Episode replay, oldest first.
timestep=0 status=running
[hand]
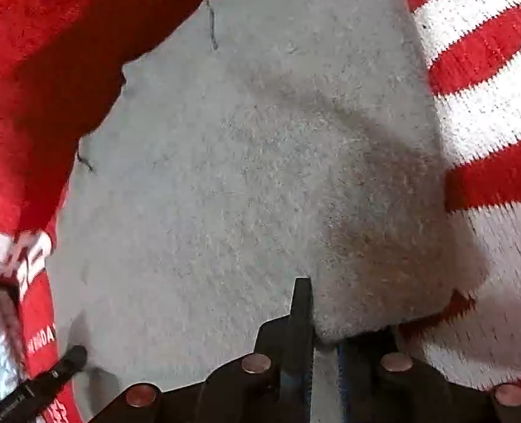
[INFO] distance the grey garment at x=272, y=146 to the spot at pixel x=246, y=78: 0.042 m
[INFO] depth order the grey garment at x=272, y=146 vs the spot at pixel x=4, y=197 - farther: the spot at pixel x=4, y=197
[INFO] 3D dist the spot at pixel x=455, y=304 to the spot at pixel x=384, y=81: 0.083 m
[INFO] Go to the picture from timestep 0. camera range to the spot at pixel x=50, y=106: 0.288 m
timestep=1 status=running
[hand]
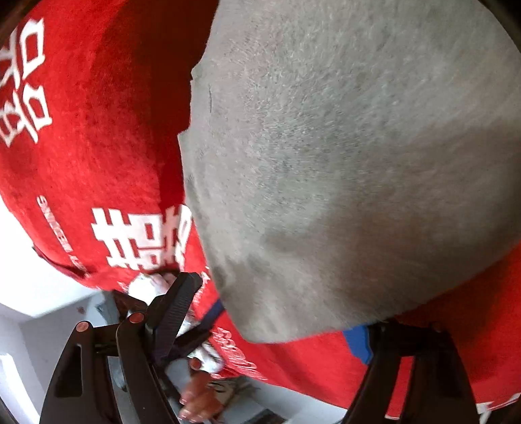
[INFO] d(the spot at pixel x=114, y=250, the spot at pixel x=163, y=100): 0.512 m
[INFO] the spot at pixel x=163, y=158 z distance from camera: 0.330 m
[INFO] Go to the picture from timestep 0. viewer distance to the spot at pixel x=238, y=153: 0.177 m
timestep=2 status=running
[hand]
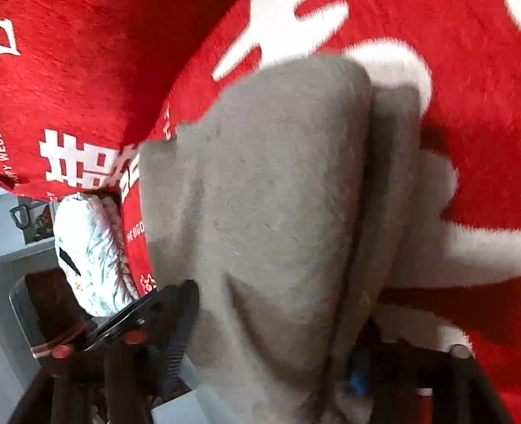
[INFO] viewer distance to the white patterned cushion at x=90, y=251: 0.780 m
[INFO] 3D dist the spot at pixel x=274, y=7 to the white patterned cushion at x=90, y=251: 0.910 m
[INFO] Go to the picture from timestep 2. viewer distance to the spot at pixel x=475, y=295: 0.084 m
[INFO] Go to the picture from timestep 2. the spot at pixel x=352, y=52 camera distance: 0.122 m
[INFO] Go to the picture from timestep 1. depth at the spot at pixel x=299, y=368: 0.202 m
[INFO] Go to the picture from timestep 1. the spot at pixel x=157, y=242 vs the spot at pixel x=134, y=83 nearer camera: the spot at pixel x=134, y=83
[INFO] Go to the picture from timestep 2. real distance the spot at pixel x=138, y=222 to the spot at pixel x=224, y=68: 0.503 m
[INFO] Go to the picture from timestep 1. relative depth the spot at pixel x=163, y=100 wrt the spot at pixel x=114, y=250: -0.293 m
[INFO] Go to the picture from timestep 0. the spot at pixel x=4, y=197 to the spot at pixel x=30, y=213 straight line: 0.078 m
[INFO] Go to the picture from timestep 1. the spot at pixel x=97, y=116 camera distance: 0.196 m
